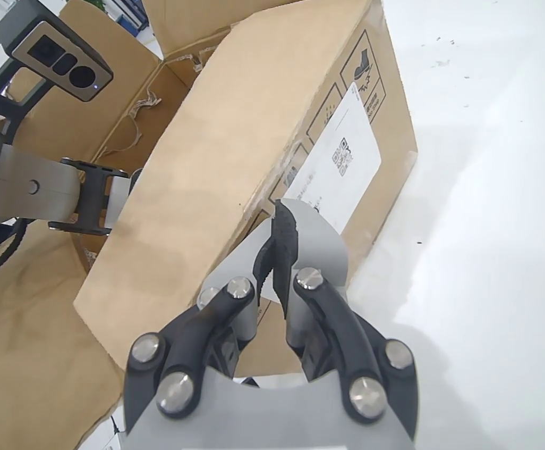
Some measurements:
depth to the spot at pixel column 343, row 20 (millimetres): 128
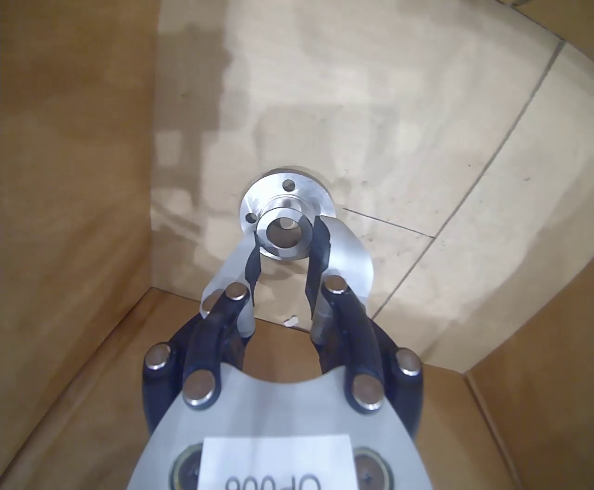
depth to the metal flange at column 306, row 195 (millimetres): 129
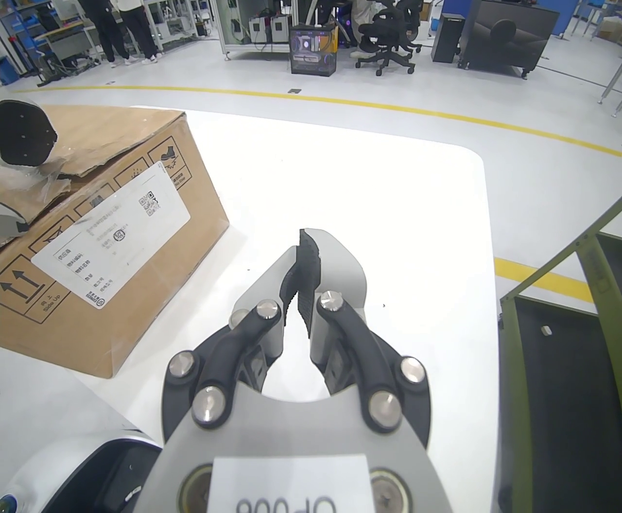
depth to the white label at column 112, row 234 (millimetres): 186
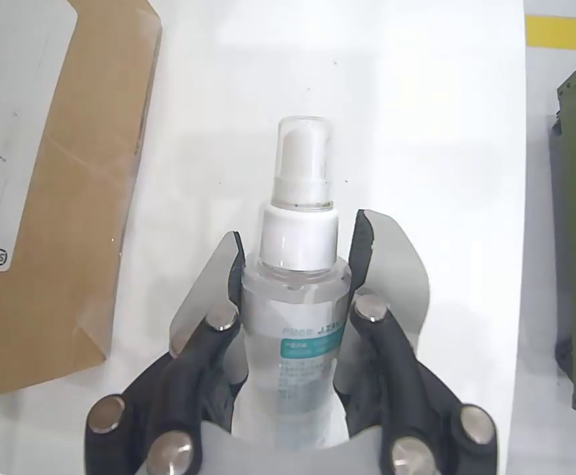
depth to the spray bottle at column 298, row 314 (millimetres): 97
